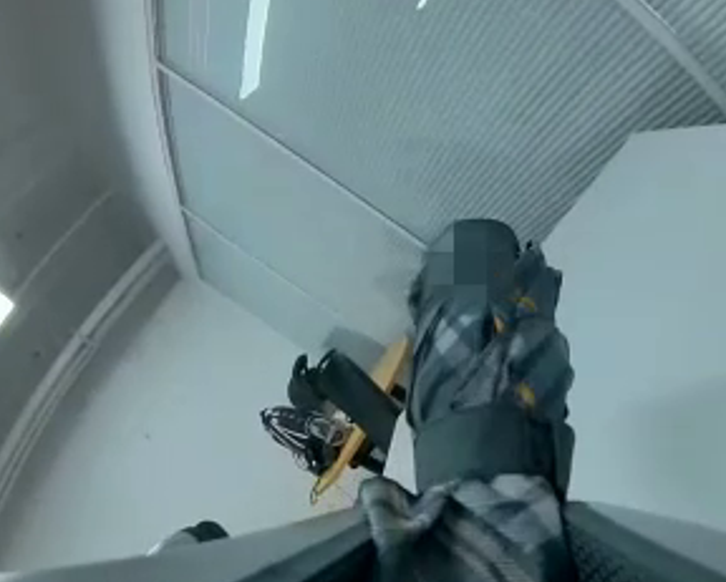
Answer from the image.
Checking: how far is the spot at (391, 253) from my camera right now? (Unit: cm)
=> 156.1
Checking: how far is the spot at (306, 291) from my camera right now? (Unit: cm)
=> 226.6
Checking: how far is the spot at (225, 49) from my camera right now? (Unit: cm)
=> 123.3
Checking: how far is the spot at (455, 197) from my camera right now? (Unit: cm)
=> 117.1
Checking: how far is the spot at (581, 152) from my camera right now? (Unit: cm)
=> 80.9
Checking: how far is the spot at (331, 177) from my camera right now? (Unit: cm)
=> 142.3
